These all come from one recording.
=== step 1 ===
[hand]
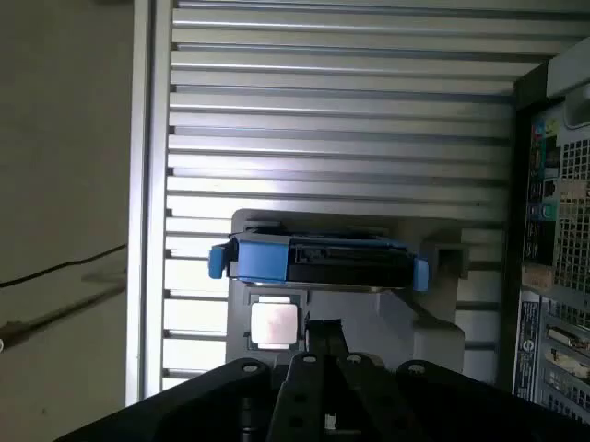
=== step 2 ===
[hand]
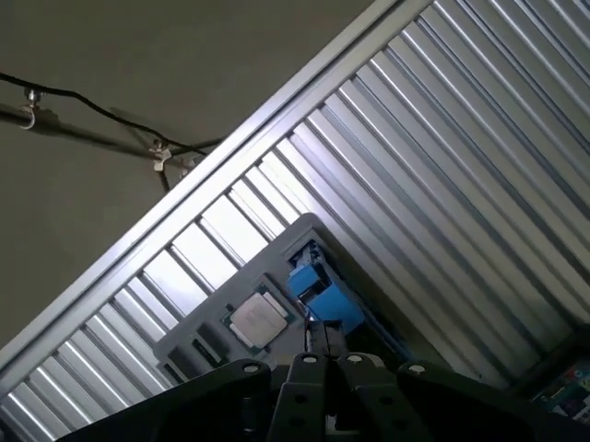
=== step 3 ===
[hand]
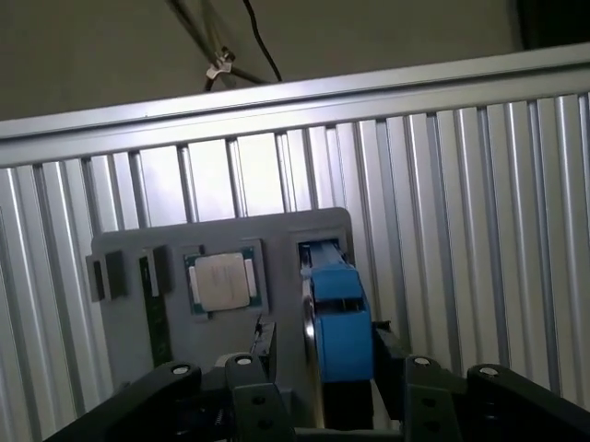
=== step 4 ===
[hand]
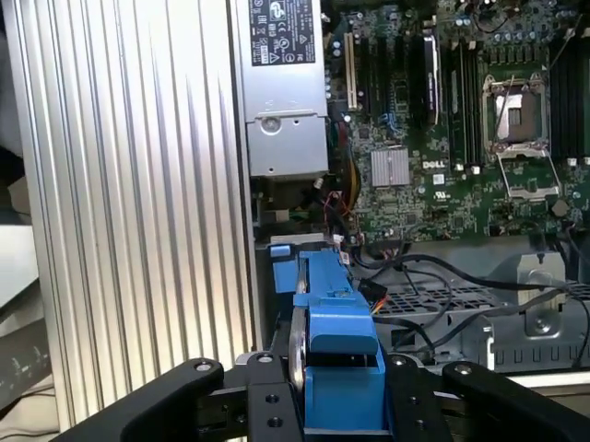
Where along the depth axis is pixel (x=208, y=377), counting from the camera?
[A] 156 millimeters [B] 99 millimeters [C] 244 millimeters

B

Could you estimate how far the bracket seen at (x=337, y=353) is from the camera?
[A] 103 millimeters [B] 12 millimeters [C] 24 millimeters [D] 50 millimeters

A

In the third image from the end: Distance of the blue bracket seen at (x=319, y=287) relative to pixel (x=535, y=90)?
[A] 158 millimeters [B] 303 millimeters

B

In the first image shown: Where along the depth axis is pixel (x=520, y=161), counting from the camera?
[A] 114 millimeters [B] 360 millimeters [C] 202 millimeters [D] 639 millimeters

B

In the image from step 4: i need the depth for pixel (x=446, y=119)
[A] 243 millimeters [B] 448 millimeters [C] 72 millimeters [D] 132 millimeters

B

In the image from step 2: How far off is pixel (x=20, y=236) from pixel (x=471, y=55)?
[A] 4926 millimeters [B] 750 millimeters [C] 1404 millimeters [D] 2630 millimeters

C

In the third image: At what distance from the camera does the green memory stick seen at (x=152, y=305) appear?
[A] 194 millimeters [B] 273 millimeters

B

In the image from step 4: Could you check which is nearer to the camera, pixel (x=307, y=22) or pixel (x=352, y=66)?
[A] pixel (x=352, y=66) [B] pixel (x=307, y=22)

B

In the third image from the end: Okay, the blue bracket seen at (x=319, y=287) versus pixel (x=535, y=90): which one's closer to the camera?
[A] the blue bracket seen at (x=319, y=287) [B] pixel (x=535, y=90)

A

